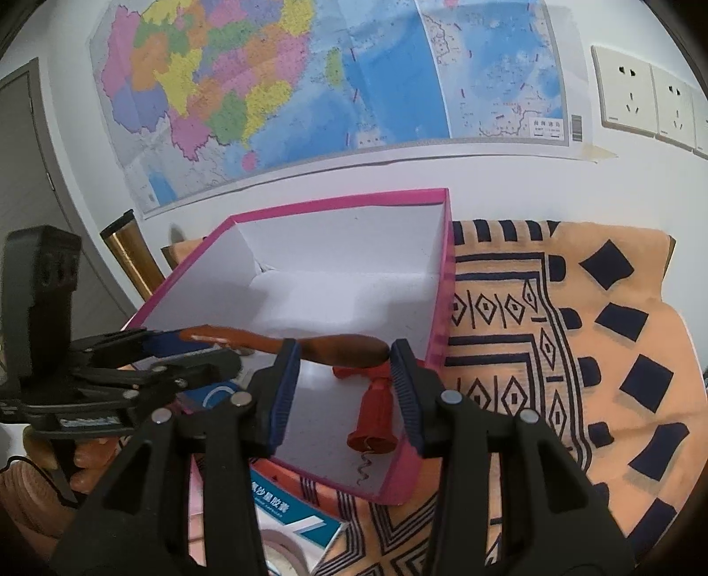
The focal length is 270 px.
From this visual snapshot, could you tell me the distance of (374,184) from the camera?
0.310 metres

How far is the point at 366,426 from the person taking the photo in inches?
6.68

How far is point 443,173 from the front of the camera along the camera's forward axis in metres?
0.265

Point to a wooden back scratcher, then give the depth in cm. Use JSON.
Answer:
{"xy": [261, 341], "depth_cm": 14.4}

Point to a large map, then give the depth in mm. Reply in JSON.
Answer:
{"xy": [309, 79], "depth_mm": 247}

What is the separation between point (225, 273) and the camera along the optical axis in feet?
1.159

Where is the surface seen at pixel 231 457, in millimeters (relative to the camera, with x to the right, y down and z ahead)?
(-28, 45, 53)

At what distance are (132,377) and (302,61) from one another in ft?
1.077

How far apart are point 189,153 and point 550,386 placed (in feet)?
1.927

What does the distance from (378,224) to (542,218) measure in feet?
0.622

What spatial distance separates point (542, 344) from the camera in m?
0.195

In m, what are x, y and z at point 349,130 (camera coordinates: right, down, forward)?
(0.007, -0.167, 0.275)

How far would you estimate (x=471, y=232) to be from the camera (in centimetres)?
26.0

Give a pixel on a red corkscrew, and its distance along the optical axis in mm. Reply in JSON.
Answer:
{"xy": [374, 411], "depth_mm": 181}

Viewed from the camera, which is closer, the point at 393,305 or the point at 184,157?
the point at 393,305

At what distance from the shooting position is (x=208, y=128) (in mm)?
342

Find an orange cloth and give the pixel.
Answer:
(575, 355)

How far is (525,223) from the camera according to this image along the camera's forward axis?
0.763 ft

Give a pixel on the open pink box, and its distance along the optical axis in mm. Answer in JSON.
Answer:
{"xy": [442, 283], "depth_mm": 147}

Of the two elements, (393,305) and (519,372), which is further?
(393,305)

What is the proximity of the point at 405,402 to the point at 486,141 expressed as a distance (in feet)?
0.841

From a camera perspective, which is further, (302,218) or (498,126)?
(302,218)
